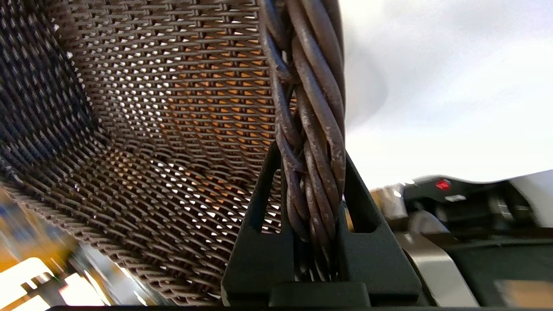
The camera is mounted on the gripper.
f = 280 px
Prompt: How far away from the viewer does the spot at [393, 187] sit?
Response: 39.5 cm

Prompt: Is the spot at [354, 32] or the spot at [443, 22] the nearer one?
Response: The spot at [443, 22]

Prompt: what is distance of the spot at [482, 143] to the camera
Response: 30.9 cm

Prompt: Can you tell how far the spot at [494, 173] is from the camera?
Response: 31.0 cm

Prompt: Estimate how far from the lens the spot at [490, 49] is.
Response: 27.5 cm

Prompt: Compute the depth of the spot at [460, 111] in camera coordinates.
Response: 31.1 cm

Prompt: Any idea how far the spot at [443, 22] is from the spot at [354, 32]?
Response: 10.1 cm

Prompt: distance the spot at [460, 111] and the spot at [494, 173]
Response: 7.9 cm

